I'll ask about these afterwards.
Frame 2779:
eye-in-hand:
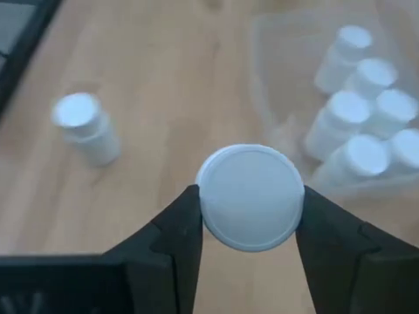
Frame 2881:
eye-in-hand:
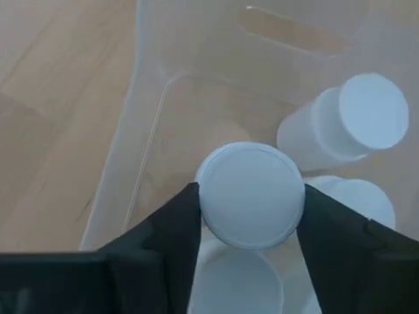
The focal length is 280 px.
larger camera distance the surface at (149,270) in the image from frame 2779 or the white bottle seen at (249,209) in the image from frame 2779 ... white bottle seen at (249,209) in the image from frame 2779
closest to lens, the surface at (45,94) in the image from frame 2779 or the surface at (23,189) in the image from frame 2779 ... surface at (23,189) in the image from frame 2779
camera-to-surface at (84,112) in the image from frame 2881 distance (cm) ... 17.7
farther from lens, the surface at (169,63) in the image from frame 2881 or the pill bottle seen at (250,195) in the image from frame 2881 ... surface at (169,63) in the image from frame 2881
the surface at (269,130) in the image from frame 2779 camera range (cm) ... 31.6
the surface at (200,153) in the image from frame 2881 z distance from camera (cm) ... 18.2
